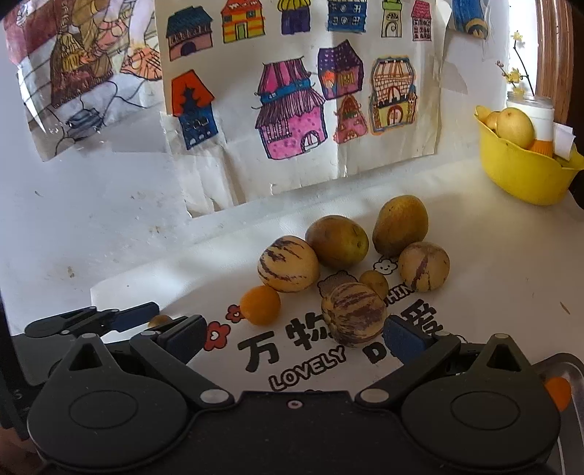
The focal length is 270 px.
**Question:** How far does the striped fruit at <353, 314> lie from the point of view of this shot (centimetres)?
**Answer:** about 18.5 centimetres

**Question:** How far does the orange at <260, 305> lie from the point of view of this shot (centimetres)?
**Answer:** about 22.5 centimetres

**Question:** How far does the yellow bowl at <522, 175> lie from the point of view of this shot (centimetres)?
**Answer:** about 26.8 centimetres

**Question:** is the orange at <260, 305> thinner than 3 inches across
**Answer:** yep

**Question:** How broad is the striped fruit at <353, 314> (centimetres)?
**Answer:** about 4.5 centimetres

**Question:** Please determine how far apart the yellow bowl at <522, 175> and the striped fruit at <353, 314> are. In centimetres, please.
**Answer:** about 32.3 centimetres

